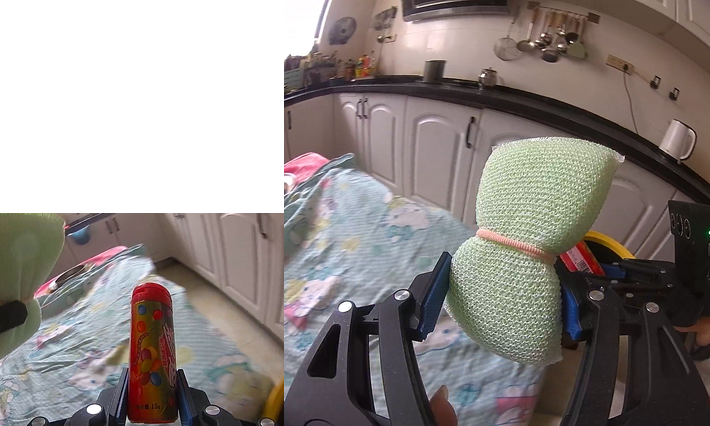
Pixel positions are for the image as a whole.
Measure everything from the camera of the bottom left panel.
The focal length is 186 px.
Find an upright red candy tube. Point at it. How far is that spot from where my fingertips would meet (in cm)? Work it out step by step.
Where the fingertips would meet: pixel (154, 380), depth ≈ 12.9 cm
Upright red candy tube: pixel (151, 353), depth ≈ 10.2 cm
Forward = object depth - fingertip depth = 10.2 - 12.9 = -2.7 cm
Right of the fingertips ≈ -0.2 cm
Down from the fingertips ≈ -2.3 cm
Distance = √(forward² + right² + down²) = √((-2.7)² + (-0.2)² + (-2.3)²) = 3.6 cm
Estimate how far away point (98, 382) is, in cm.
23.4
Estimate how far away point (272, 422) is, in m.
0.062
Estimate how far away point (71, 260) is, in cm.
144.5
